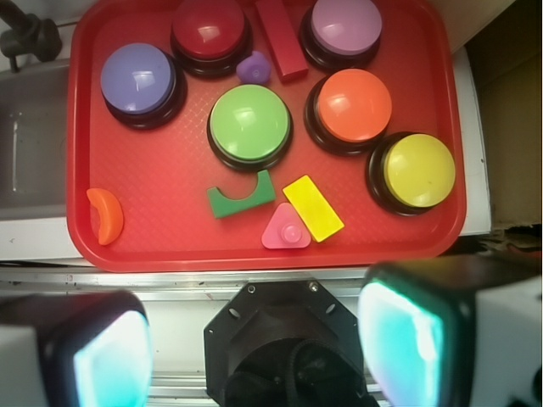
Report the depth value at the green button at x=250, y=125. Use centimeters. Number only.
25.6

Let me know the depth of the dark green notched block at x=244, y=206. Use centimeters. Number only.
25.8

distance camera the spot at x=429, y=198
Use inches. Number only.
10.3

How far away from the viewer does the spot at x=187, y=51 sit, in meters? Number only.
0.265

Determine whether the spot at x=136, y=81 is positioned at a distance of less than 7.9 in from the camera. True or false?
false

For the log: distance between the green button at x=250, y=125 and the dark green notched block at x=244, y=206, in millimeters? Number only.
75

